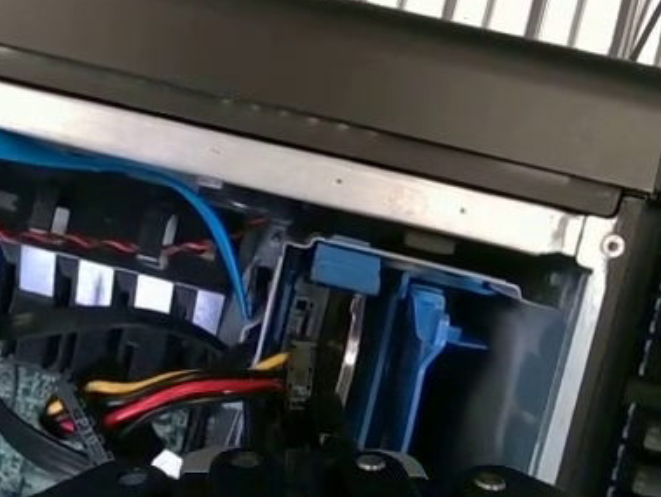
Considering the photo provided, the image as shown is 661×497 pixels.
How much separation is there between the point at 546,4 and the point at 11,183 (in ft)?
0.84

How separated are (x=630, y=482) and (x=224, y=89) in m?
0.26

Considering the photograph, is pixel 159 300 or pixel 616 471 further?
pixel 616 471

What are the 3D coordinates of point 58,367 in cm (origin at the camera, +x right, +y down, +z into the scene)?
(-9.5, 4.2, 23.1)

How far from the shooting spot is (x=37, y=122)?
5.93 inches

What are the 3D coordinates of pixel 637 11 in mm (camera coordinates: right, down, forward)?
(142, -111, 336)

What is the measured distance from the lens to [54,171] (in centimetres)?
21.5

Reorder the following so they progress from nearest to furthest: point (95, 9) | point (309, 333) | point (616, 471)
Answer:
point (95, 9)
point (309, 333)
point (616, 471)

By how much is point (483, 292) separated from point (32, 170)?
0.15m

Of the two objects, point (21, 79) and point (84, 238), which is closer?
point (21, 79)

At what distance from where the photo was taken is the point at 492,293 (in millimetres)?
200

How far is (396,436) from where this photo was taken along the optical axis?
0.21m

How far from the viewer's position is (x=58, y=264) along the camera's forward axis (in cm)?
22.3

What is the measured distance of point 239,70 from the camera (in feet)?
0.50

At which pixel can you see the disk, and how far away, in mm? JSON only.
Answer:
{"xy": [337, 335], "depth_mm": 177}

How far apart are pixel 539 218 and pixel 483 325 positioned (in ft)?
0.21

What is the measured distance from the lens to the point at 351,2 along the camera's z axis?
15.8cm

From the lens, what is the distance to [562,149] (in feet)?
0.51
